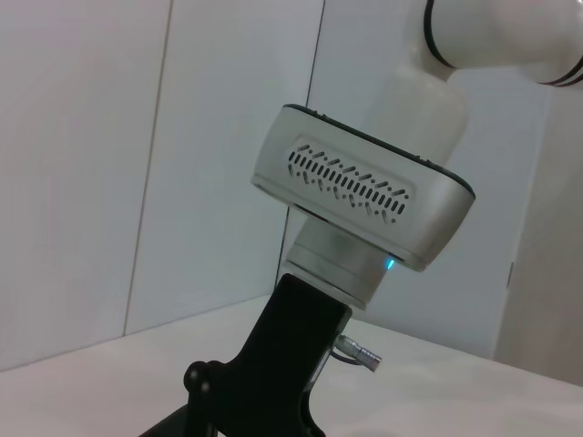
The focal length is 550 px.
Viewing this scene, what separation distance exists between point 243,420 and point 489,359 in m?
0.736

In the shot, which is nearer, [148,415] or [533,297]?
[148,415]

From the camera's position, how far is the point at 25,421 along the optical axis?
46.5 cm

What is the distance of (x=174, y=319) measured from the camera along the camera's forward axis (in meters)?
0.773

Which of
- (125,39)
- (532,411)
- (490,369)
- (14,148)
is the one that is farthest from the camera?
(490,369)

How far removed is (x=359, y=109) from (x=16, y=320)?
25.08 inches

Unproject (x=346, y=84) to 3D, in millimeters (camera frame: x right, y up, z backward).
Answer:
(105, 236, -959)

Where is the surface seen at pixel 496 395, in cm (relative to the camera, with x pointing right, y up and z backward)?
(26.9, -22.3, -71.4)

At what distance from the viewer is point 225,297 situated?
0.884 m

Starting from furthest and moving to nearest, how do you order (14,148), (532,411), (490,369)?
(490,369) → (532,411) → (14,148)

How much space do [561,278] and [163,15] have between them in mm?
746

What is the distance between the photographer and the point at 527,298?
95.4 centimetres

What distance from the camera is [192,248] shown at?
77.3cm

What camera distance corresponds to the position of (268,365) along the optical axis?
28.7cm

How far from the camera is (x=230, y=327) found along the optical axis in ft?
2.620

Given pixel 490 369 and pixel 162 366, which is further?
pixel 490 369

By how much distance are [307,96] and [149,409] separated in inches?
24.90

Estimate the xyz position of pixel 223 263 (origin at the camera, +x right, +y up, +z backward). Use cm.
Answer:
(-9.6, -6.6, -85.9)

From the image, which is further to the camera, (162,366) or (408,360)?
(408,360)

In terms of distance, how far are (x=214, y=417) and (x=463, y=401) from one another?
46.9 centimetres

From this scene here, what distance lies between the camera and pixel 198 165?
2.432ft

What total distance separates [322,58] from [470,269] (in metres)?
0.439

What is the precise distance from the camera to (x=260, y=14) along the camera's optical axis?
2.617 ft
